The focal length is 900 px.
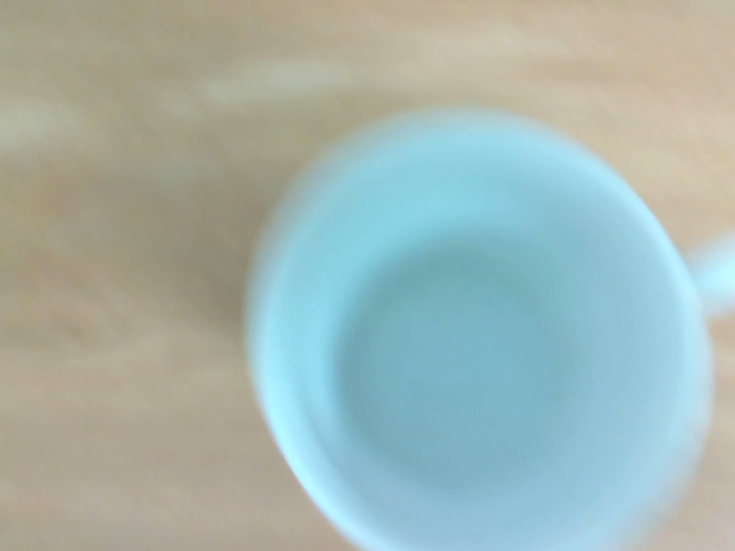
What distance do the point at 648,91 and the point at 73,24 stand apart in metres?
0.159

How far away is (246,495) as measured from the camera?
235mm

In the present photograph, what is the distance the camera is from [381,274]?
0.234 meters

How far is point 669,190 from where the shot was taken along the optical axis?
0.244m

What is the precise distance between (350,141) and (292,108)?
0.018m

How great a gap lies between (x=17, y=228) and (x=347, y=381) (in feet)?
0.320

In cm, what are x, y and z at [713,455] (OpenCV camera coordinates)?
(9.0, 4.7, 23.6)

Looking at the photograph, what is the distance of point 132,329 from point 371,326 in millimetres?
63

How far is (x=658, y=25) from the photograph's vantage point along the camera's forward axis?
0.249m

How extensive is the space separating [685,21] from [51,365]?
0.642 feet

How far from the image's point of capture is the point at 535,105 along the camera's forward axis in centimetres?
24.6

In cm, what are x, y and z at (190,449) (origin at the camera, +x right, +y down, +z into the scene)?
(-4.6, 4.5, 23.6)

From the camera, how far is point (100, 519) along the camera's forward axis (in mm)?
234

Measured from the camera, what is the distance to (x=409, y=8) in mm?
249

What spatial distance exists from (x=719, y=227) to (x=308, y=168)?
112mm

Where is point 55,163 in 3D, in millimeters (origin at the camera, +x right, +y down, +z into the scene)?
(-84, -30, 244)

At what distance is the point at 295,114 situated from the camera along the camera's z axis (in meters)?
0.246

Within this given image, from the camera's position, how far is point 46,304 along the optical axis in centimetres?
24.0
